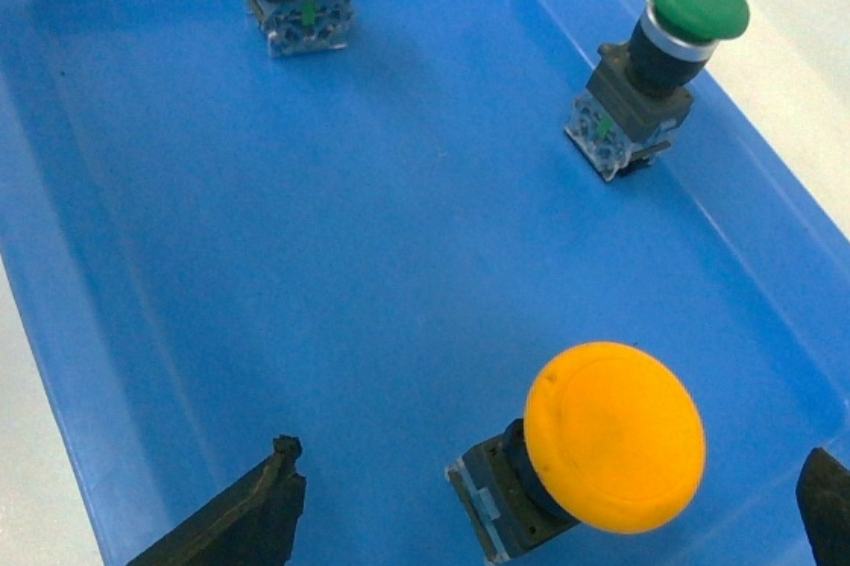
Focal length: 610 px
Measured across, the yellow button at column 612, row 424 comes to 0.04 m.
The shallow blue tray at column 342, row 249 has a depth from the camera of 0.20 m.
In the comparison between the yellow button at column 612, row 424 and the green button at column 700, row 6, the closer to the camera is the yellow button.
